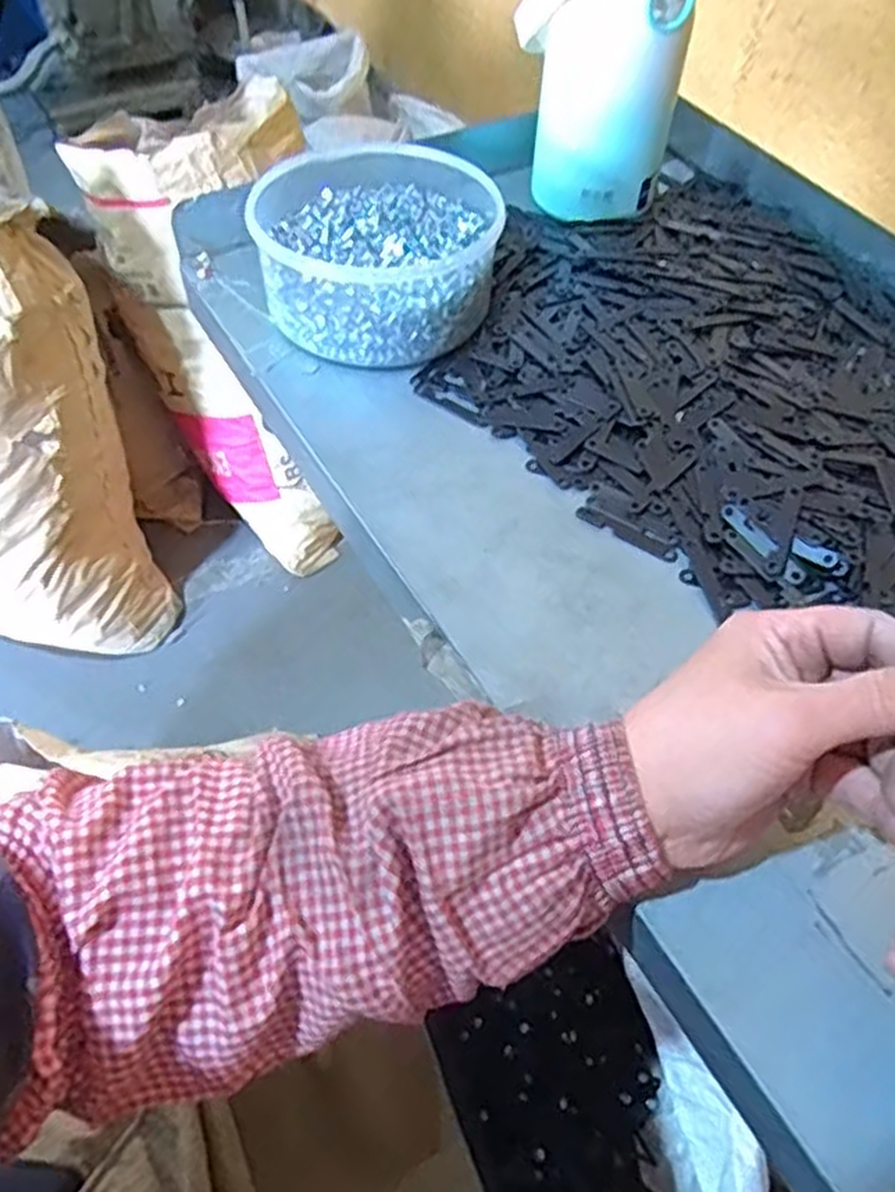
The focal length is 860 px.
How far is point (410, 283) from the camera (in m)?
0.51
